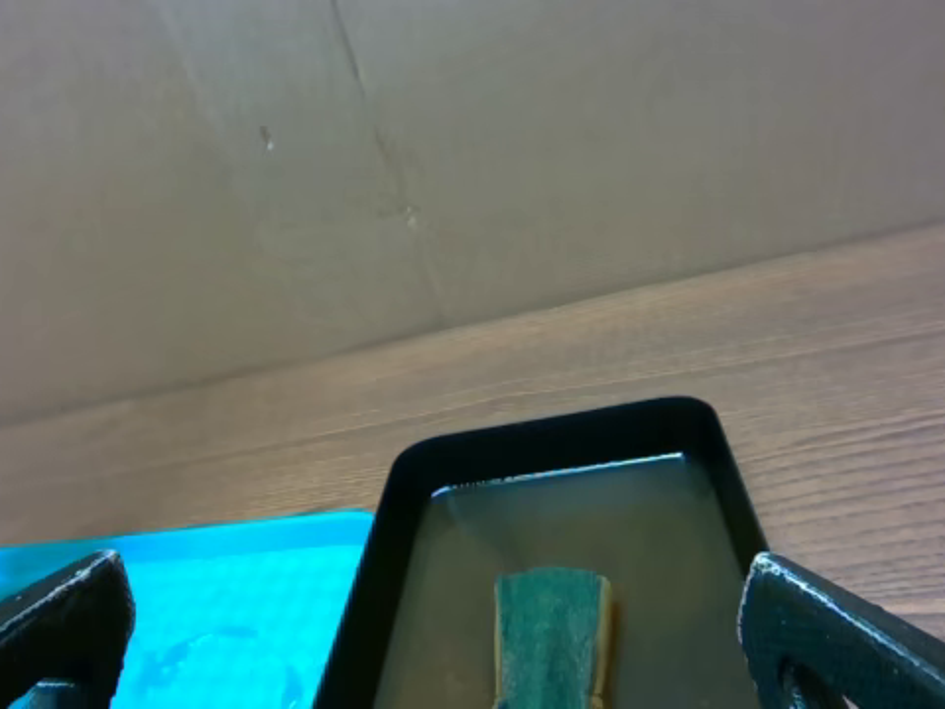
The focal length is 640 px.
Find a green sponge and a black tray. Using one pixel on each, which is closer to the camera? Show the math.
Green sponge: at (554, 601), depth ≈ 27.3 cm
Black tray: at (664, 426), depth ≈ 36.4 cm
Compare the depths: 27.3 < 36.4
Answer: green sponge
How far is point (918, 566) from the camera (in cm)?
27.0
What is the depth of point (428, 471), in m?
0.40
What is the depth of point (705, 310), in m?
0.52
